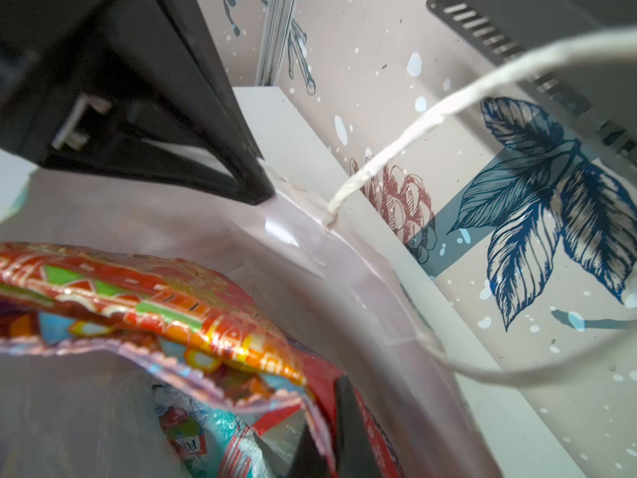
Q: Of the two, the spot at column 37, row 272 and the spot at column 567, row 455, which is closest to the camera?
A: The spot at column 37, row 272 is closer to the camera.
Q: Say the depth of the large red packet at column 139, row 290.
A: Maybe 0.088 m.
Q: Along the viewing direction, how far away is the spot at column 548, row 405?
A: Roughly 0.447 m.
Q: camera to the spot at column 579, row 302 distance pls
A: Maybe 0.378 m.
Q: Along the viewing direction, how far away is the spot at column 542, row 300?
A: Its depth is about 0.413 m.
Q: Please determine whether the spot at column 214, row 70 is closer to the camera than the spot at column 297, row 34.
A: Yes
Q: How far is the spot at column 567, row 455 from the large red packet at column 139, row 290?
A: I get 0.662 m.
